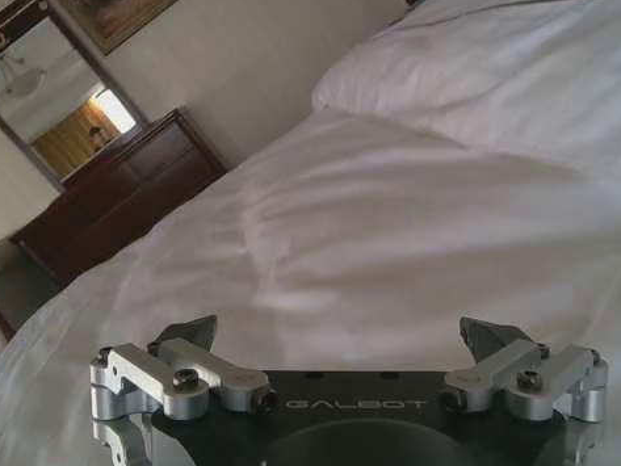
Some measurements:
Point 307,109 to point 100,181, how far in metres? Estimated: 1.36 m.
Between point 128,200 and point 29,206, what's the distance in metres? Somewhere around 0.82 m.
Need the farther of point 128,200 and point 307,109 from the camera. Probably point 307,109.
Who's closer to the camera, point 263,7 or point 507,50? Point 507,50 is nearer.
Could you estimate how far point 100,181 is from the camera in metres? The camera is 2.83 m from point 100,181.
I'd like the distance from the camera to point 432,301. Give it in metres. It's roughly 0.34 m from the lens.
the depth at point 29,206 in metres? It's roughly 3.22 m from the lens.
